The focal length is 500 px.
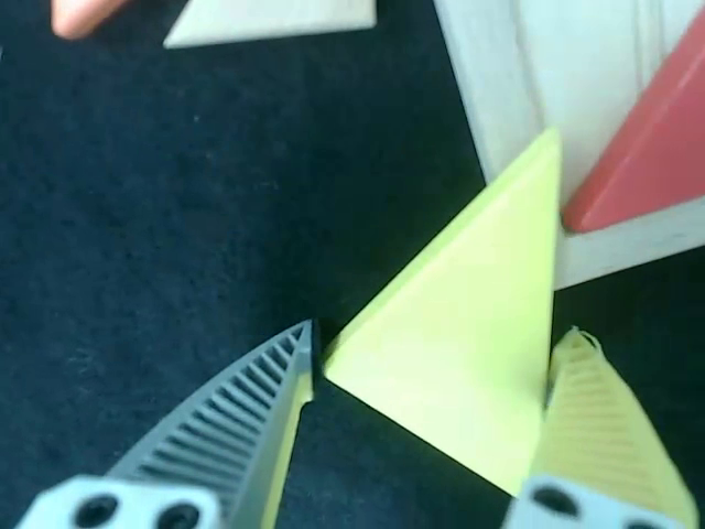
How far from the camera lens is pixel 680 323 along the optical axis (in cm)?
11.2

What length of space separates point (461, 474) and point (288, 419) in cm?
5.9

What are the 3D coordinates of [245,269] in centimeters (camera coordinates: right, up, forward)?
(-2.0, -0.2, 10.8)

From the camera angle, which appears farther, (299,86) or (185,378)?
(185,378)

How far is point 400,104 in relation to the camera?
93 millimetres

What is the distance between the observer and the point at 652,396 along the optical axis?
12.1 cm

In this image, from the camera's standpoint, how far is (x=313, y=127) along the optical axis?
95mm

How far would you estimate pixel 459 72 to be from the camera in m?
0.09

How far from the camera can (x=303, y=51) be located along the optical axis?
0.09m

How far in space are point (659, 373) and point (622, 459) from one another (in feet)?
0.16

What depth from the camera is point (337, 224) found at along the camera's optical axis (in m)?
0.10

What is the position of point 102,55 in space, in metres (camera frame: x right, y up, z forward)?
(-0.043, 0.036, 0.091)

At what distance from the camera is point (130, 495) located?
0.226 ft

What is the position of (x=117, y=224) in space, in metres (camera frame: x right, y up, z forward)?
(-0.046, 0.007, 0.104)

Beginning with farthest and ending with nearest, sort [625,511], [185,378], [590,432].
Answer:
[185,378], [590,432], [625,511]

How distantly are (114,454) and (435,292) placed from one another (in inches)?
3.74

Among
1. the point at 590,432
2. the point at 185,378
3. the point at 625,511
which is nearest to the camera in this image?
the point at 625,511

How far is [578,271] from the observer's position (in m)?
0.10

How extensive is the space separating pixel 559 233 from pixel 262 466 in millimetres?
68

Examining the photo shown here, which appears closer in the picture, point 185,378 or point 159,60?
point 159,60

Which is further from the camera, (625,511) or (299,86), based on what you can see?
(299,86)

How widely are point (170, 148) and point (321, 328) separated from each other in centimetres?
4.9

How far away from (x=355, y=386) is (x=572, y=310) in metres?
0.05
